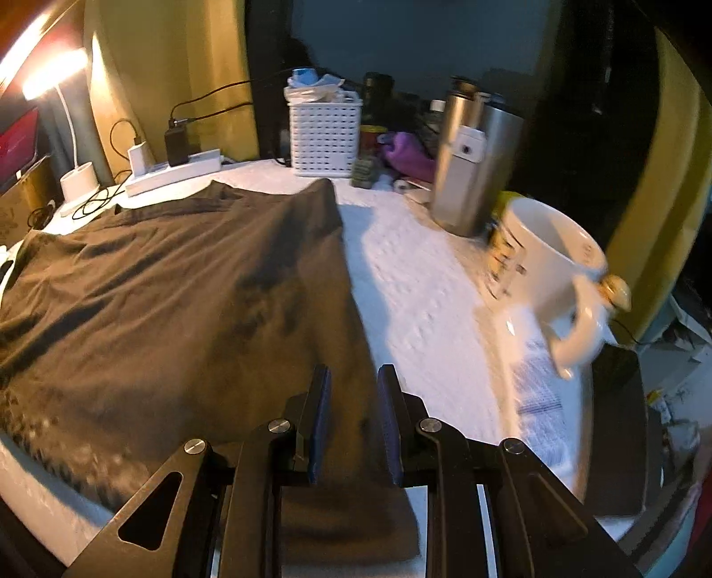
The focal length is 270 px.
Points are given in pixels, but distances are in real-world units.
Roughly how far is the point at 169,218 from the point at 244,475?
0.33 meters

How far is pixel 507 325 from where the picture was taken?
6.62 inches

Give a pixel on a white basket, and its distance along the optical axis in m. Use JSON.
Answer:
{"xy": [324, 134], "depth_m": 0.319}

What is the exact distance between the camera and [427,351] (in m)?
0.18

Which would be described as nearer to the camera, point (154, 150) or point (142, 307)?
point (142, 307)

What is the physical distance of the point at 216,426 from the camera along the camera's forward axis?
0.13 meters

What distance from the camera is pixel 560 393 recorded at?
14.0 centimetres

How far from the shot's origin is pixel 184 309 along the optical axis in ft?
0.60

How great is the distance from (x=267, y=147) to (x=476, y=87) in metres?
0.36

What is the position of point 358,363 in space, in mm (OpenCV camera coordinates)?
(3, 36, 167)

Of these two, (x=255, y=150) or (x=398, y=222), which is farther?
(x=255, y=150)

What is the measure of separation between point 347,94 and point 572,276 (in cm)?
33.0

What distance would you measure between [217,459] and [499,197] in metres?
0.32

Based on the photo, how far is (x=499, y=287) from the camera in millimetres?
193

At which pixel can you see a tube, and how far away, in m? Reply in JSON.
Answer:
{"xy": [539, 400], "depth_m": 0.132}

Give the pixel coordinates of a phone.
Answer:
[619, 400]

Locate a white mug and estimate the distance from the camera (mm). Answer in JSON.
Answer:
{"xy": [552, 271], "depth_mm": 149}

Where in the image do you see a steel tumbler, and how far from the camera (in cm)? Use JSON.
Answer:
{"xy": [472, 165], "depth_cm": 20.8}

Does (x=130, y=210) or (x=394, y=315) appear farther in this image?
(x=130, y=210)

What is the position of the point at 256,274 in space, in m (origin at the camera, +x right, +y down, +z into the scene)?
(-0.073, -0.024, 0.198)

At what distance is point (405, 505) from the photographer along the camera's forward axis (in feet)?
0.37

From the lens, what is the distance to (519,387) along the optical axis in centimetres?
14.1
